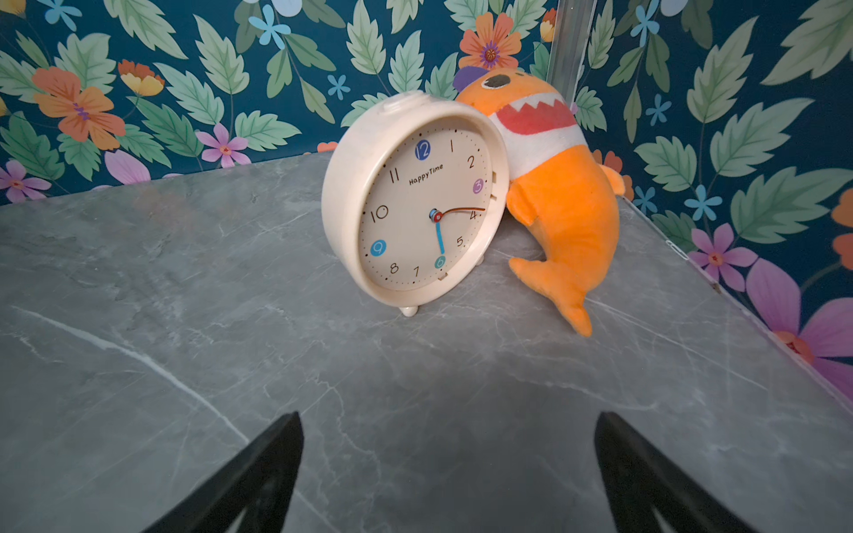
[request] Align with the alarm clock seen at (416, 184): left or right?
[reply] Left
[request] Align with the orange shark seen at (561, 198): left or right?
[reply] Right
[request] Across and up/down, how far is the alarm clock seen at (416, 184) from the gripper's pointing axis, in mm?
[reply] 15 millimeters to the left, 46 millimeters up
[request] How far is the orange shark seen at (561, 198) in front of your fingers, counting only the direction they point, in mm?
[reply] 142 millimeters
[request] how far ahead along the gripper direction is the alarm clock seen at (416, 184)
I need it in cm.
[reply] 10.9 centimeters
